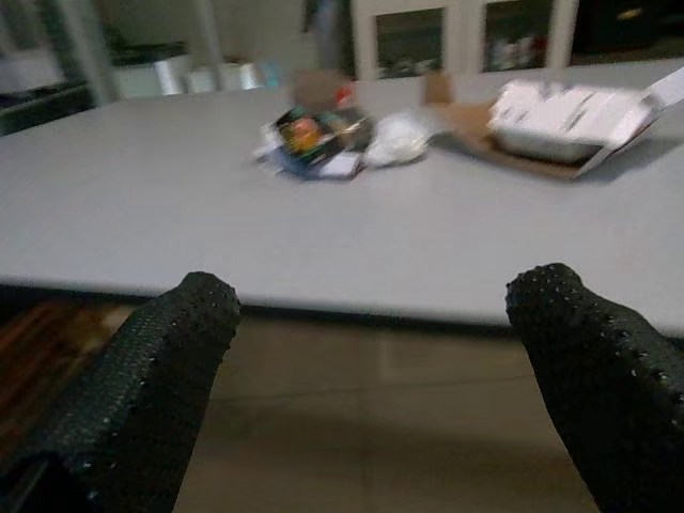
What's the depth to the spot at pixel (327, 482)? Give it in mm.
About 836 mm.

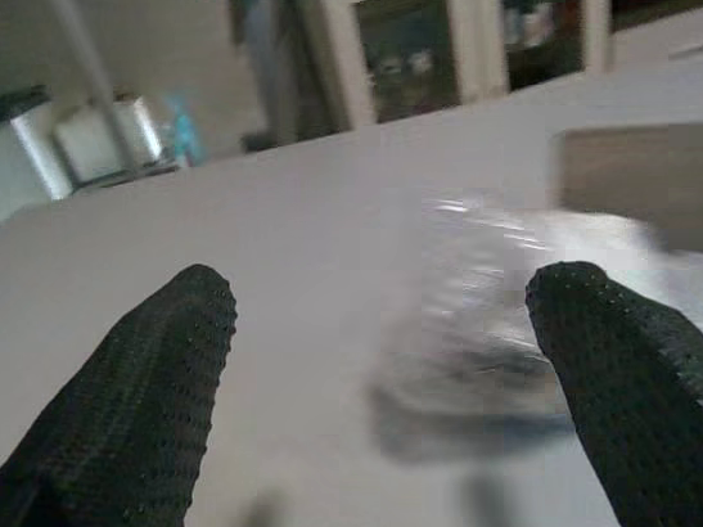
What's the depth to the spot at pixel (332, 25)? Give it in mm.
About 1085 mm.

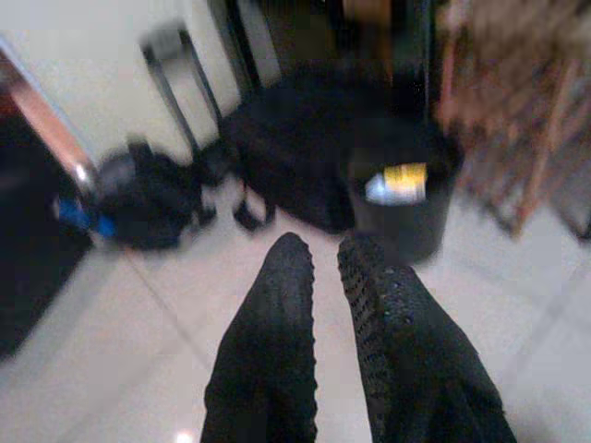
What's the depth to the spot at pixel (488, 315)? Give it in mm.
About 758 mm.

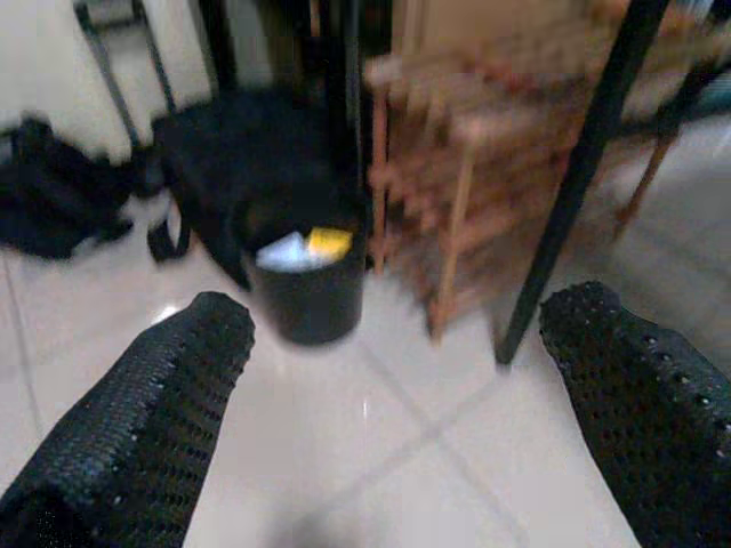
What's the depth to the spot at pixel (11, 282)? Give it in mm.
About 1017 mm.

